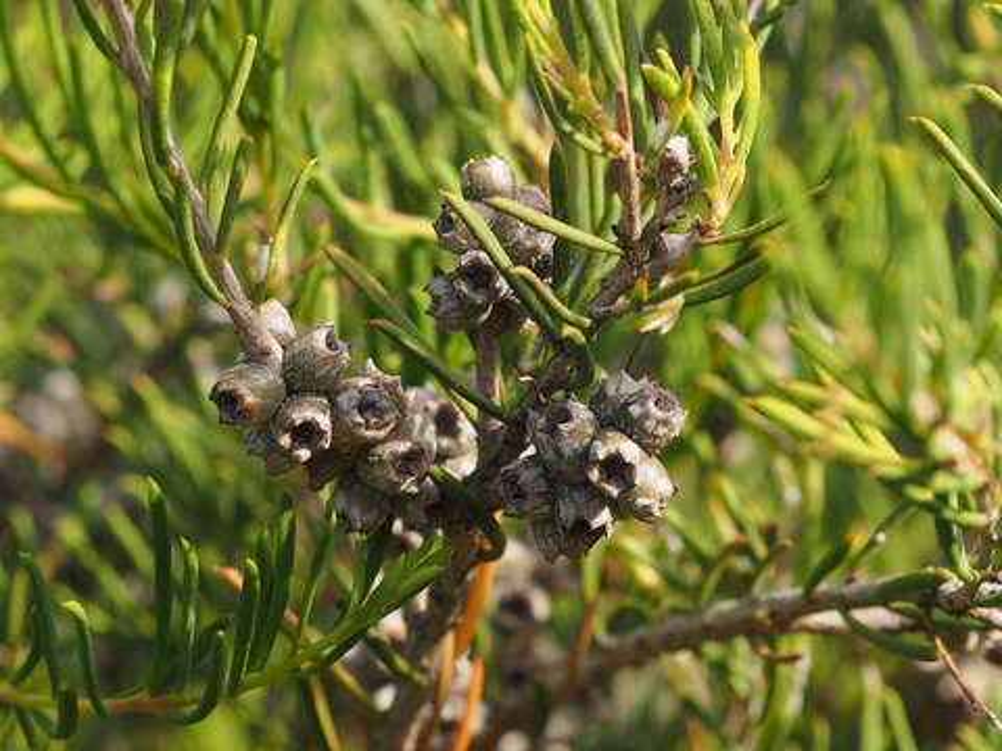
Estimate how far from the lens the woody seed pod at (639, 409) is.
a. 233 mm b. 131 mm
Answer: b.
